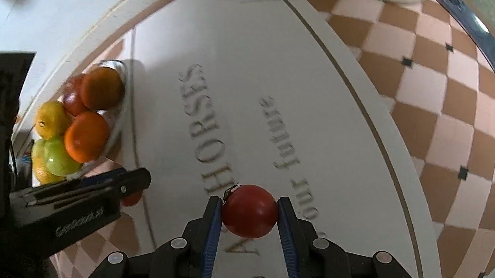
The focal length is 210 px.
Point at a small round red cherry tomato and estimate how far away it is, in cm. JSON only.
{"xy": [249, 210], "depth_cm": 10.3}
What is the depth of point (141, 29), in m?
0.283
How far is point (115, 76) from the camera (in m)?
0.206
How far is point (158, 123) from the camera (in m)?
0.217
